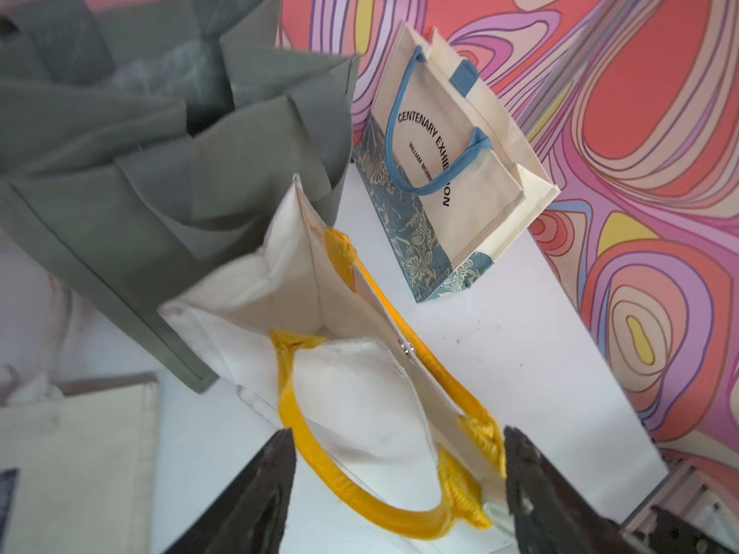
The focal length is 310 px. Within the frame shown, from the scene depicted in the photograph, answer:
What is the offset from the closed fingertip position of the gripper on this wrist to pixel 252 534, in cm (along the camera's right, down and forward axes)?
(-3.7, 1.1, -1.5)

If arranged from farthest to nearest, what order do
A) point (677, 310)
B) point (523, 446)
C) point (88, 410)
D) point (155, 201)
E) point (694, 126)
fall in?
point (677, 310) > point (694, 126) > point (88, 410) > point (155, 201) > point (523, 446)

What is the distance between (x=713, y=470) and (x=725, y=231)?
1.329ft

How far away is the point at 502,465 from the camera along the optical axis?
0.453 ft

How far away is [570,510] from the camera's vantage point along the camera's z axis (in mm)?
59

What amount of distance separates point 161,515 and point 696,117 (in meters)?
0.891

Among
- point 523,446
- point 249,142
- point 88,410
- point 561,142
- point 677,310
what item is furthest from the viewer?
point 561,142

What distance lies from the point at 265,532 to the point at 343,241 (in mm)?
177

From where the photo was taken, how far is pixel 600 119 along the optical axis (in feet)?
1.960

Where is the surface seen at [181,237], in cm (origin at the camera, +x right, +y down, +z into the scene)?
(-11.7, -2.4, 20.6)

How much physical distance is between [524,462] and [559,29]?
77.8 centimetres

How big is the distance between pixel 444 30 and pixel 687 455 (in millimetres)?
860

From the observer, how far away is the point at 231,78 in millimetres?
255

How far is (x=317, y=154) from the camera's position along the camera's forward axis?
26.9 centimetres

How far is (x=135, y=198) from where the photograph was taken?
186 mm

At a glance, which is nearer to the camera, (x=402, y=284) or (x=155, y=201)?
(x=155, y=201)

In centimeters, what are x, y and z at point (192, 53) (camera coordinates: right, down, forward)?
(-13.8, -16.5, 25.6)

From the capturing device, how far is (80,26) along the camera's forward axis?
0.198 m

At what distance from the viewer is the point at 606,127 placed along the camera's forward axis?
0.588 meters

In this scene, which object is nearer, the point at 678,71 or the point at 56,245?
the point at 56,245

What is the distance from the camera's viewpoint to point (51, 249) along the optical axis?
17.6cm

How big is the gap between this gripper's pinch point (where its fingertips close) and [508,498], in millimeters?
34

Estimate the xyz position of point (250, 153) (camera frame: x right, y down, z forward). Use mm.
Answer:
(-82, -82, 225)

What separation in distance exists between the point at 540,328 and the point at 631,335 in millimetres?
211

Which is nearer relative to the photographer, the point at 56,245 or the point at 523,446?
the point at 523,446

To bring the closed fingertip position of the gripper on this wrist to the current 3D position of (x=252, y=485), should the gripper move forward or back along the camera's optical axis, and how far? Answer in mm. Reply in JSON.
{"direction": "back", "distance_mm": 19}

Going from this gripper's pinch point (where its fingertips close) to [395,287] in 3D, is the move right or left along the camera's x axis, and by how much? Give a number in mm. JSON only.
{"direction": "right", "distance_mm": 37}
